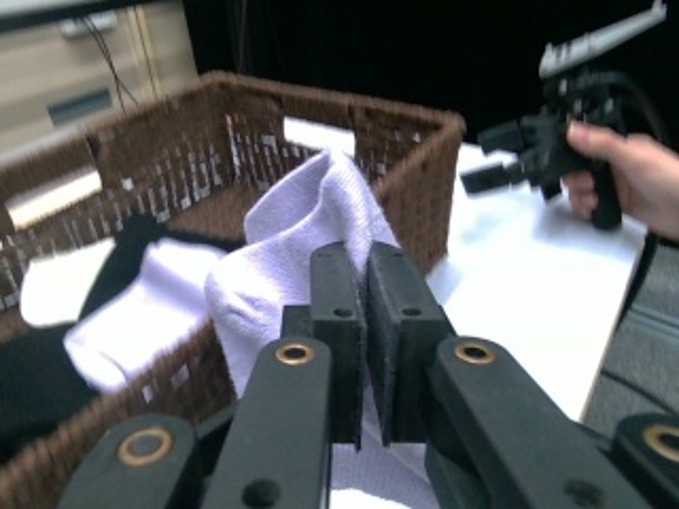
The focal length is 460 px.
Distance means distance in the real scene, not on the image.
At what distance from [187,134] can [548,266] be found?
1.143 feet

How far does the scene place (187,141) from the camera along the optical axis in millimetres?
445

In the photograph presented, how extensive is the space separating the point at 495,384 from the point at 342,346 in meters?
0.026

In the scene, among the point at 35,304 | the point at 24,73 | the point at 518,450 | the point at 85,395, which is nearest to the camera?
the point at 518,450

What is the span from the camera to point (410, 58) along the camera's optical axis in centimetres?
134.2

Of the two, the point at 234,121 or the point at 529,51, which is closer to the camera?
the point at 234,121

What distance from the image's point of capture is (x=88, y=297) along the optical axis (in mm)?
336

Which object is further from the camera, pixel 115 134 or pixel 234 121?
pixel 234 121

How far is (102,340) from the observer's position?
293mm

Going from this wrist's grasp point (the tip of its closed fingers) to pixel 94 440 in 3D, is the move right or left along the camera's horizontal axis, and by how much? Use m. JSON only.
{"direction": "left", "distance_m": 0.083}

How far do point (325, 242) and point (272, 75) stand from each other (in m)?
1.654

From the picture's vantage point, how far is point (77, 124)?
149.9 centimetres

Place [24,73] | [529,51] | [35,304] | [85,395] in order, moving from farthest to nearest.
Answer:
[24,73] → [529,51] → [35,304] → [85,395]

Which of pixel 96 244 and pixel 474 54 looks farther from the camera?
pixel 474 54

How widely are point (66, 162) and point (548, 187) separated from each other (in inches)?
15.78

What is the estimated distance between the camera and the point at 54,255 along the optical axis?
363 millimetres

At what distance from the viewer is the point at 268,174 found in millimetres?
476

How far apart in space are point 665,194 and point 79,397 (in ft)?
1.430

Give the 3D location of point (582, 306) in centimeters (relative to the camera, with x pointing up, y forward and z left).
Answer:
(-3.9, 35.2, -17.9)

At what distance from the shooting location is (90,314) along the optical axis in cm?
32.7

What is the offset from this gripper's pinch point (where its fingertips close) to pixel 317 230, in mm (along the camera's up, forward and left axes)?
(14, 14, 8)

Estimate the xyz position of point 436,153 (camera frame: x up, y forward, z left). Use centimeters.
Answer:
(6.8, 31.5, -6.4)

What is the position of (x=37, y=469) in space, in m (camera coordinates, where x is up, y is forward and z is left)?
(-0.065, 0.132, 0.091)

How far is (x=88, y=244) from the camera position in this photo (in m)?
0.386

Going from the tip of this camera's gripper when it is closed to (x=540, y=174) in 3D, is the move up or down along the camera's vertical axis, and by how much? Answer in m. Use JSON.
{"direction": "up", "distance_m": 0.070}

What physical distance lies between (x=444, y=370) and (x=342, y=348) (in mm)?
18

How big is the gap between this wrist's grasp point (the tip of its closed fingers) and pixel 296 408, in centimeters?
5.7
